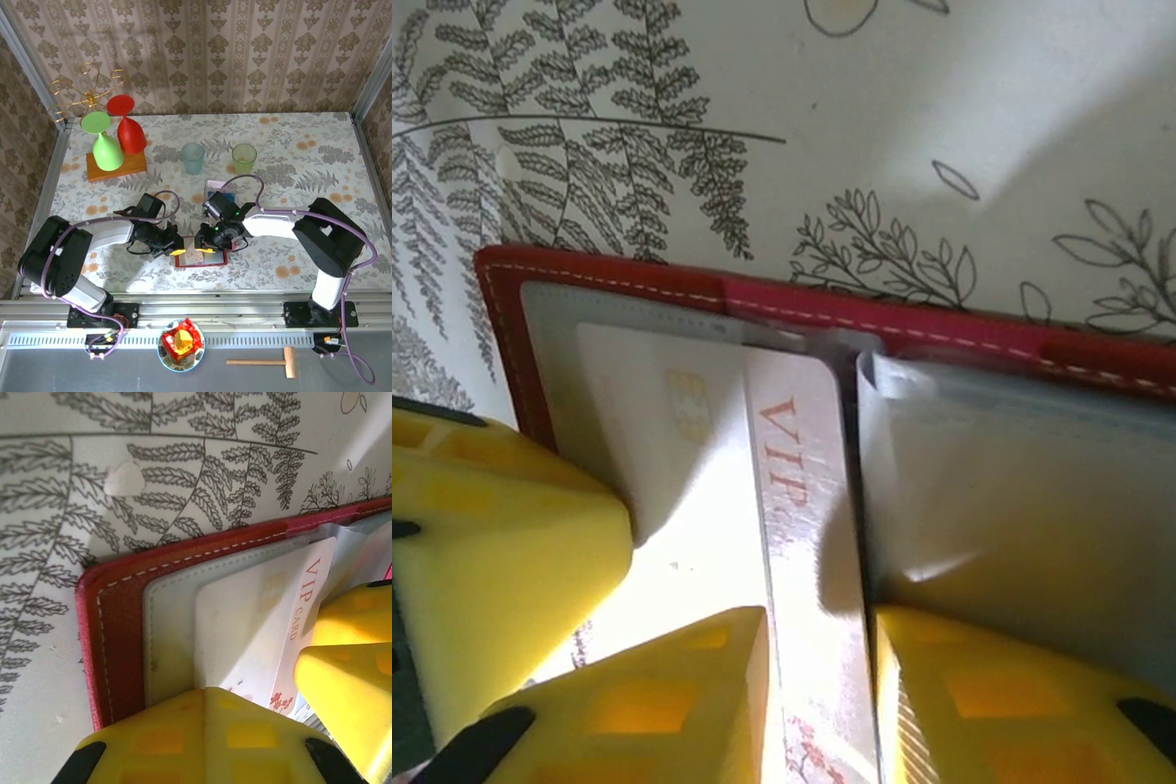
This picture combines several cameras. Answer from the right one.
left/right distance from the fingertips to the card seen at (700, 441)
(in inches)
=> 0.7 in to the left.
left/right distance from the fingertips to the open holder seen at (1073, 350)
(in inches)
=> 0.9 in to the right.
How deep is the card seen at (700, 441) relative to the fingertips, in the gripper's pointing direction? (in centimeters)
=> 1.6 cm.
